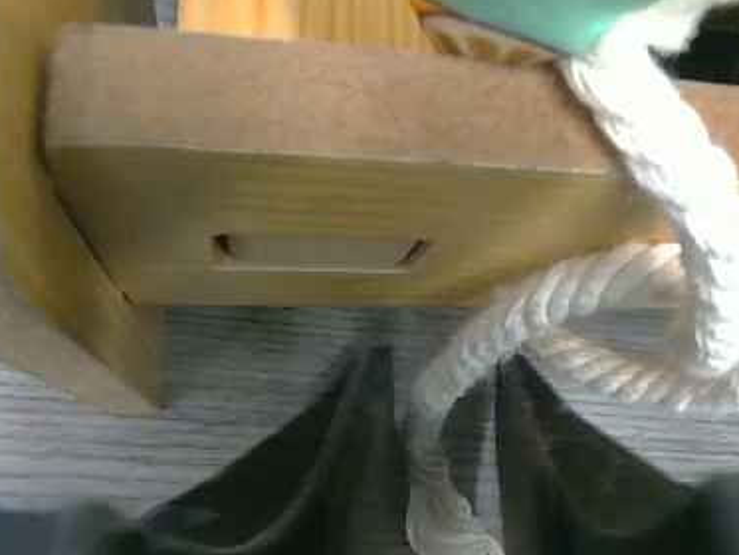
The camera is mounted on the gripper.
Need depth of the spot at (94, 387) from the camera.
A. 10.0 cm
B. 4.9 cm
A.
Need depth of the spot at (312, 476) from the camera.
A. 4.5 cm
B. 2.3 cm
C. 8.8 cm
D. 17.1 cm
C.
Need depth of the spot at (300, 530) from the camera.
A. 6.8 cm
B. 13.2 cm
A.
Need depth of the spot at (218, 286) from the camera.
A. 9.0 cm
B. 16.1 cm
A.
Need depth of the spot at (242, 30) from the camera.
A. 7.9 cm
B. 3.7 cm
A.
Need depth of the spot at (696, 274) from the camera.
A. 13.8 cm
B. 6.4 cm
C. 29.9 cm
B.
